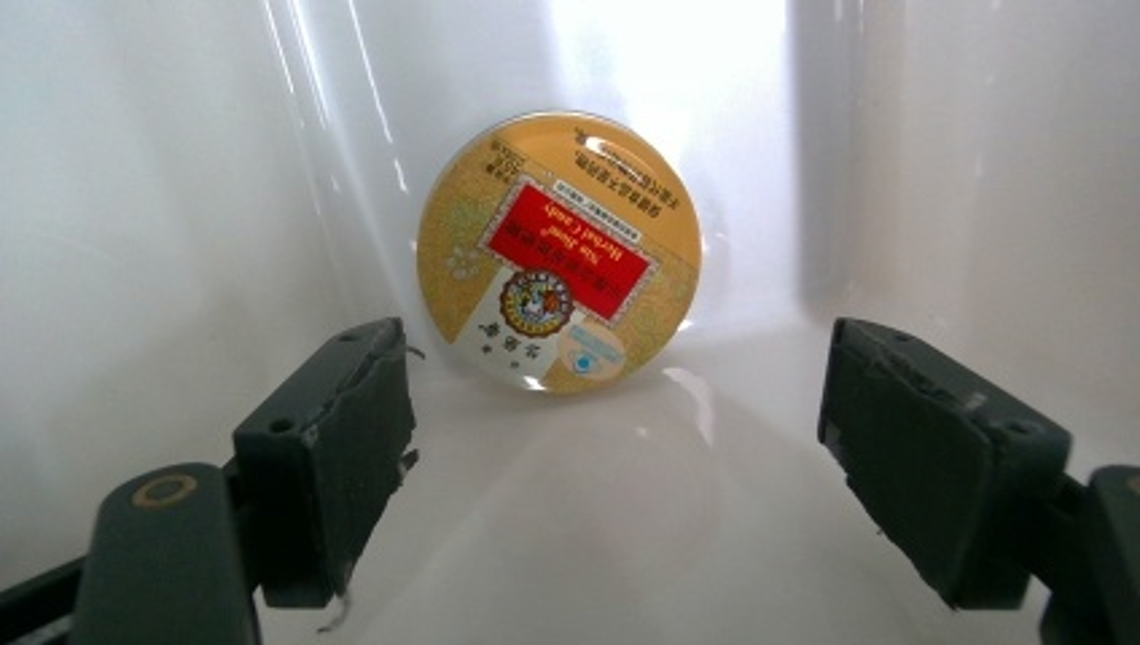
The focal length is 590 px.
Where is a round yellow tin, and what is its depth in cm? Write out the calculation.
Location: (557, 248)
Endpoints: (433, 188), (683, 313)
Size in pixels = √((683 − 433)² + (313 − 188)²) = 280 px
Physical size ≈ 6.8 cm
Distance from the camera = focal length × physical size ÷ size in pixels = 590 × 6.8 ÷ 280 = 14.3 cm
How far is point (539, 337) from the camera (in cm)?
14.7
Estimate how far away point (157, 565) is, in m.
0.050
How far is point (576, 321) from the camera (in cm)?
14.6
